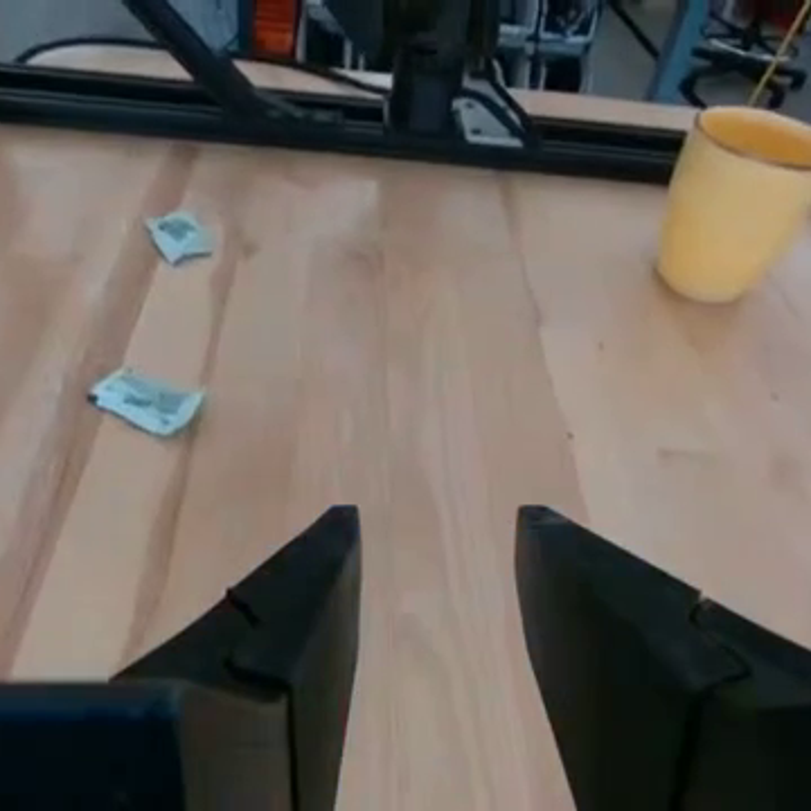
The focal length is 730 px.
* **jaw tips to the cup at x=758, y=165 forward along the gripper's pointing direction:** 13 inches.
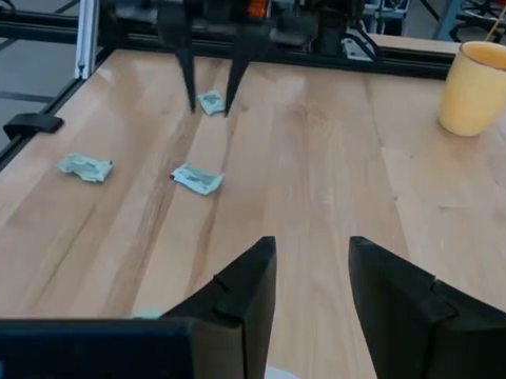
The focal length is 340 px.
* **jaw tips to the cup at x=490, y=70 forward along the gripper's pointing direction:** 13 inches.
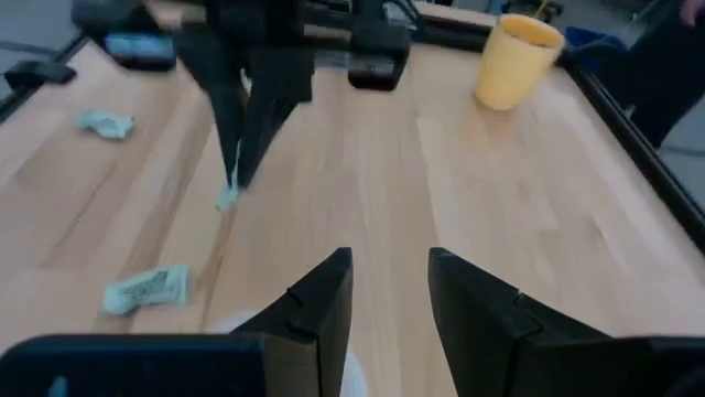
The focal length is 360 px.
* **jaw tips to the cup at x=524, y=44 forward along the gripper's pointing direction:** 14 inches.
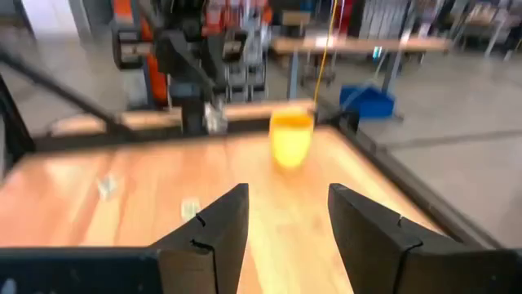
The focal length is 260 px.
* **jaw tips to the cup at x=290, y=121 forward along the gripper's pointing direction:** 17 inches.
